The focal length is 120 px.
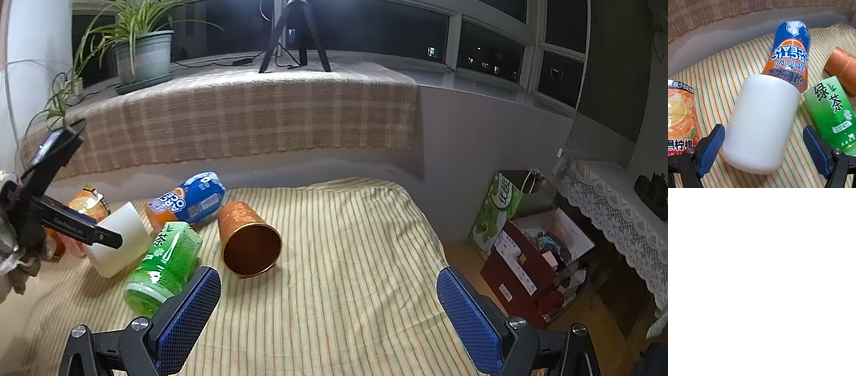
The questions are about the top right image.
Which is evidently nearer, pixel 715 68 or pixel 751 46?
pixel 715 68

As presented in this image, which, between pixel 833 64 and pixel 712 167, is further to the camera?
pixel 833 64

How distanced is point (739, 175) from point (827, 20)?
1.458ft

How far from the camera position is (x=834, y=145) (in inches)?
4.75

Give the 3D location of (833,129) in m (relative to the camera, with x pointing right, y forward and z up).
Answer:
(0.088, 0.126, -0.043)

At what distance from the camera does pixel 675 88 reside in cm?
11.8

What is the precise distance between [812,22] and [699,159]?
0.368 metres

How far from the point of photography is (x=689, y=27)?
0.493 feet

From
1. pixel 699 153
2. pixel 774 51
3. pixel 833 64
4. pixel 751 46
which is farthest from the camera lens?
pixel 751 46

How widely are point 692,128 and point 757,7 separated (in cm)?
21.7

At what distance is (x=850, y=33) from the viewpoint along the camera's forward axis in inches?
10.67

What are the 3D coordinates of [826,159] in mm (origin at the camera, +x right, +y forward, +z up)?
(41, 61, -41)

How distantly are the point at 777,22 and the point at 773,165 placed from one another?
0.264 m

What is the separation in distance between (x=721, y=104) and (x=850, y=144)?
0.190 metres

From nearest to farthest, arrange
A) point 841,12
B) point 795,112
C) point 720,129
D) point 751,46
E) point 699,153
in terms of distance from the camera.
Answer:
point 699,153 < point 720,129 < point 795,112 < point 751,46 < point 841,12

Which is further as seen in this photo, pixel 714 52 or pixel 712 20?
pixel 714 52

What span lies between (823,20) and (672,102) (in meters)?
0.404

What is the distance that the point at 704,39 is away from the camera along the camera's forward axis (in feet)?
0.626

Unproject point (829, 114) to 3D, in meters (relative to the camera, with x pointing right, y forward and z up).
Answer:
(0.084, 0.133, -0.025)

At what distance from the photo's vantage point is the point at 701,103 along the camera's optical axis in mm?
178

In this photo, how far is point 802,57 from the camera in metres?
0.150

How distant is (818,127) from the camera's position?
0.153 meters

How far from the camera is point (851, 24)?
14.96 inches
